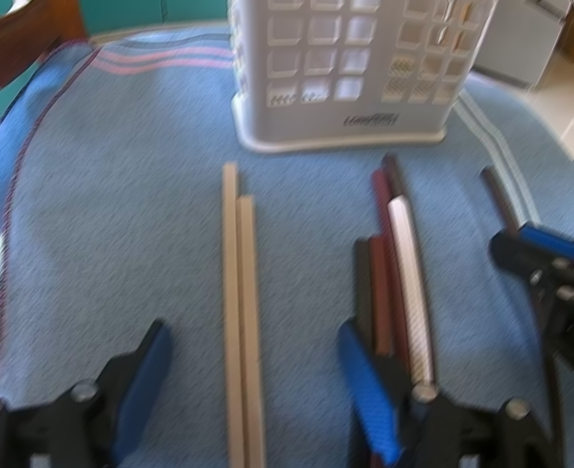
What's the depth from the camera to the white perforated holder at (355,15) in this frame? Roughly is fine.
0.12 m or so.

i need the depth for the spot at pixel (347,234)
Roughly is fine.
0.15 m or so.

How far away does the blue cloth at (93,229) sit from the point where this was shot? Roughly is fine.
Roughly 0.14 m from the viewpoint.

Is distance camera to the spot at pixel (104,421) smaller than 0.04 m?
No

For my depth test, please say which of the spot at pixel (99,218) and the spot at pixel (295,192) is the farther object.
It would be the spot at pixel (295,192).

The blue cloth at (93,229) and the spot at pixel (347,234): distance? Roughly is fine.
Best guess: 0.12 m.

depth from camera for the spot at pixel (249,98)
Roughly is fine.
Estimated at 0.16 m.

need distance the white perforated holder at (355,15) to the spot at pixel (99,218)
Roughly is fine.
The distance is about 0.15 m.

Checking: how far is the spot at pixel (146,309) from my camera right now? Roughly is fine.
Maybe 0.12 m.

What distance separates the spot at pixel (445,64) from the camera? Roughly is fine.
I'd say 0.15 m.

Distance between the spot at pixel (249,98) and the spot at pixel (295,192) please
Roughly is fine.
Roughly 0.05 m.

